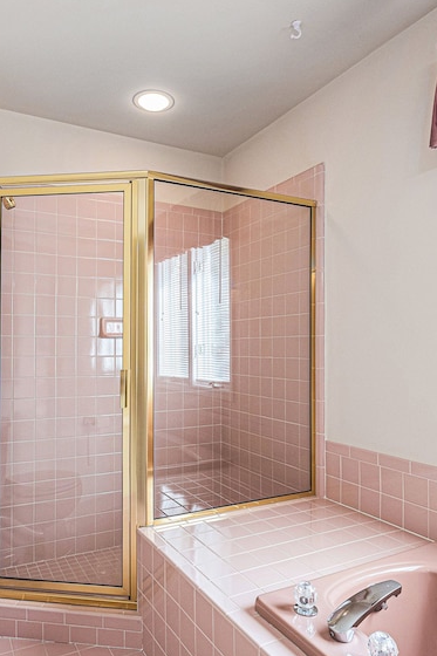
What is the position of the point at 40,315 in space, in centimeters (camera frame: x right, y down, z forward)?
(-81, -6, 218)

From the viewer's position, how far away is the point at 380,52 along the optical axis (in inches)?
80.8

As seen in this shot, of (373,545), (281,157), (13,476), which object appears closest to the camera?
(373,545)

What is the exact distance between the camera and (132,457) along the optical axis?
203 centimetres

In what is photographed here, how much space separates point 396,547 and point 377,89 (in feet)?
5.80

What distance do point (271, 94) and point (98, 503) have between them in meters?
2.09

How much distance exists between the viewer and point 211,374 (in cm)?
224

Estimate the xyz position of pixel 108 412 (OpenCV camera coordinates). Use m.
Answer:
(-0.48, 0.36, 2.12)

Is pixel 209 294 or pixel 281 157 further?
pixel 281 157

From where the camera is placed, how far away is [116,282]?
2124 millimetres

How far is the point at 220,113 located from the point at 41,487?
2083mm

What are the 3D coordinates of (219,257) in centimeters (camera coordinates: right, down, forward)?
(0, -33, 225)

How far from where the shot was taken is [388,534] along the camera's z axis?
6.24ft

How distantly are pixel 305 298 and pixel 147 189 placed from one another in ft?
3.06

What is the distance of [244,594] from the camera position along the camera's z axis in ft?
4.70

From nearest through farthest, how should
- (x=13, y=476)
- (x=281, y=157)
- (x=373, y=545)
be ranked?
(x=373, y=545)
(x=13, y=476)
(x=281, y=157)

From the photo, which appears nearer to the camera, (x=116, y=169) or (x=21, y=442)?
(x=21, y=442)

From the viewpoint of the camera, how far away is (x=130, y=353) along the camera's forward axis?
6.75ft

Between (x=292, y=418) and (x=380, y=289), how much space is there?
2.45 ft

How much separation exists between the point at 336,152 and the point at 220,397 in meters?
1.24

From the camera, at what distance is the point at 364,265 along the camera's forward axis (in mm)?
2138

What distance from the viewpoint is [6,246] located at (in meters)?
2.08
